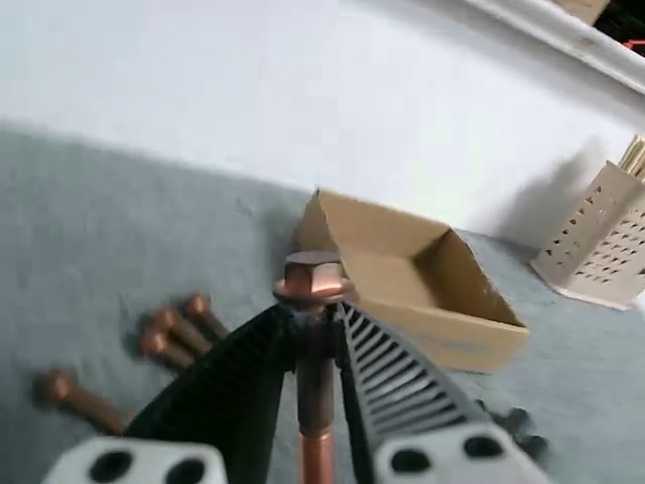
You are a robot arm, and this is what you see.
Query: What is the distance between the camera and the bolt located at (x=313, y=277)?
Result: 11.4 centimetres.
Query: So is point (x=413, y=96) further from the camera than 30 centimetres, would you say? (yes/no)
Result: Yes.
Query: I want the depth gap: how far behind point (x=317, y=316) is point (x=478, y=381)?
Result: 26.8 centimetres.
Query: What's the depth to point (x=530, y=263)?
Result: 66.0 centimetres.
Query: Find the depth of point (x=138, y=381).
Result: 25.1 centimetres.
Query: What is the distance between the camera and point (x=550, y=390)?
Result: 44.2 centimetres.
